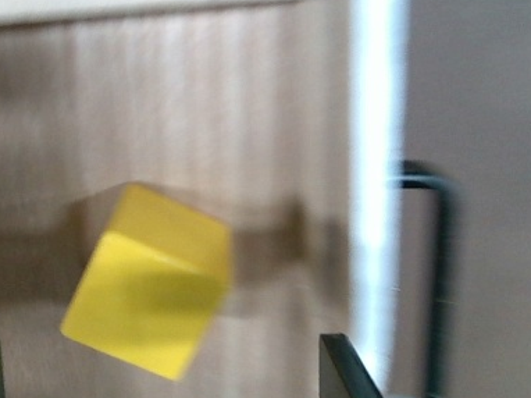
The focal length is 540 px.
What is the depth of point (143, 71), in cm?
20.1
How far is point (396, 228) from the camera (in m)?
0.35
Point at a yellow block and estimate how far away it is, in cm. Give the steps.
Location: (149, 281)
Edge pixels: (119, 359), (190, 208)
Size in pixels = √((190 - 119)² + (359 - 208)²) = 167 px
True size ≈ 6.2 cm
Depth = focal length × true size / size in pixels = 540 × 6.2 / 167 = 20.0 cm
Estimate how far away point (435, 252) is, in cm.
21.2
